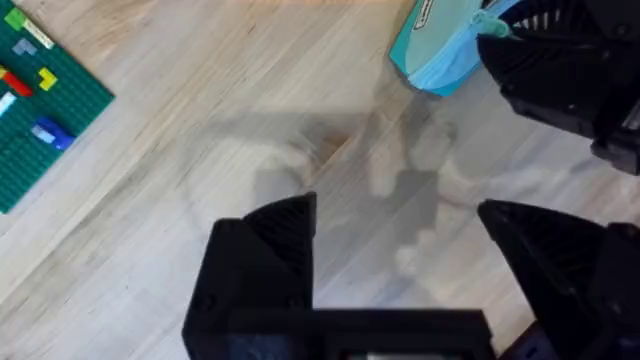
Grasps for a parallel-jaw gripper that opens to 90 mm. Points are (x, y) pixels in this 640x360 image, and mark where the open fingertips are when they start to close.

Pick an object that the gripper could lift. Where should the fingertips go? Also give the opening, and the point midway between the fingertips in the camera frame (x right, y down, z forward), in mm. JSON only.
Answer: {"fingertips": [[40, 145], [67, 117]], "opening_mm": 39, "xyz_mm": [-259, -52, 359]}

